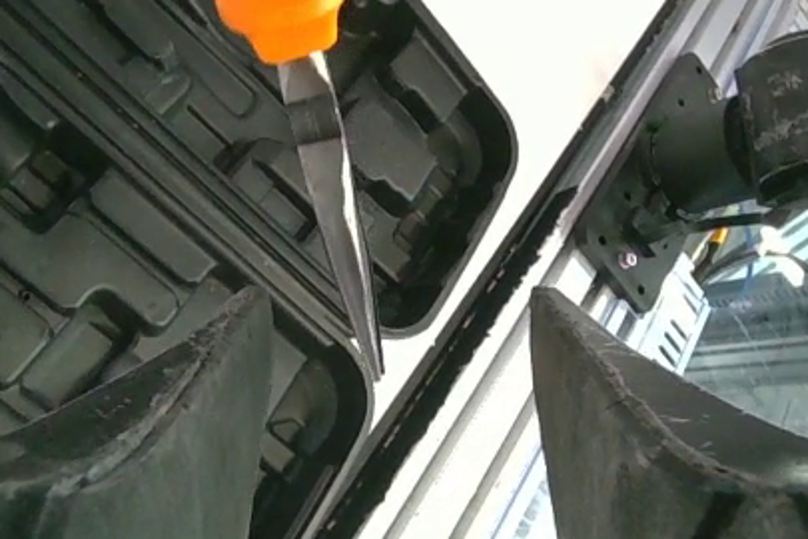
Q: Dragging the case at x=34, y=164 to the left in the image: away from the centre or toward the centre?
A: away from the centre
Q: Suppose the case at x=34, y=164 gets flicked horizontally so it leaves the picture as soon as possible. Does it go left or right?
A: left
